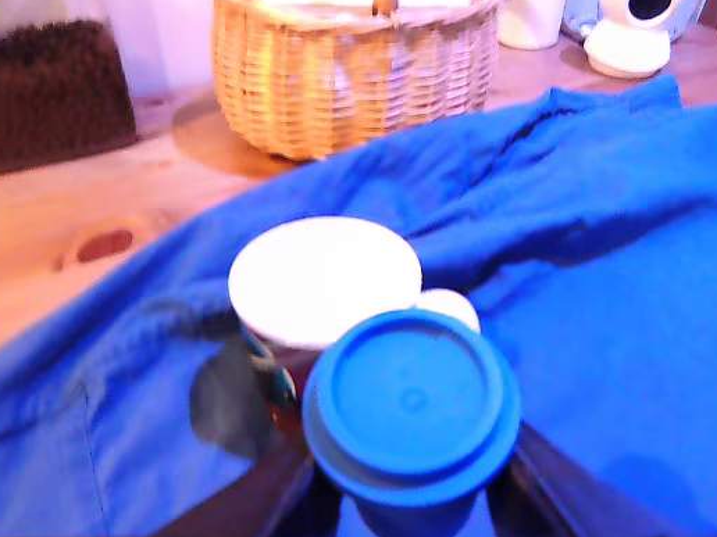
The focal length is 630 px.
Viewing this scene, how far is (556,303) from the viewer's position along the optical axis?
0.360m

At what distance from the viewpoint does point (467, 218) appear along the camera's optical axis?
37.6 centimetres

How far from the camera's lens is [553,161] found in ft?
1.418

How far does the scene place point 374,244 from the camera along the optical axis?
0.282 m

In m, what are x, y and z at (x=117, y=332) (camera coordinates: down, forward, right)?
(0.032, 0.315, -0.118)

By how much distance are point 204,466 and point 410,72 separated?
289mm

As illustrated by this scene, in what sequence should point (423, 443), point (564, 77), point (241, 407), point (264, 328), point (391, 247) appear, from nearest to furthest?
point (423, 443)
point (264, 328)
point (391, 247)
point (241, 407)
point (564, 77)

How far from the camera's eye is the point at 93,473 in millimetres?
271

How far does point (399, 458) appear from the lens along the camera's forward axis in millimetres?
89

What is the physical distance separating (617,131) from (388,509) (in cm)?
41.8

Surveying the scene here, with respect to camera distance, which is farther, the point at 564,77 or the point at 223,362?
the point at 564,77

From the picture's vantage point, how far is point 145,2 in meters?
0.547

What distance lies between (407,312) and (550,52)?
65.1cm

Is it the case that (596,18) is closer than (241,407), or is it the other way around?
(241,407)

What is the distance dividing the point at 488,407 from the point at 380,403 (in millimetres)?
17

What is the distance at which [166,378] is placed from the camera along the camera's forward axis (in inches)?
12.28

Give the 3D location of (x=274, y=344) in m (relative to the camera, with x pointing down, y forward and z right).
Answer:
(0.030, 0.243, -0.032)

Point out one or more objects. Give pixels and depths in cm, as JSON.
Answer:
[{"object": "coffee capsule", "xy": [410, 403], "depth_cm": 9.9}, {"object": "wooden counter", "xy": [20, 246], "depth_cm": 41.8}]
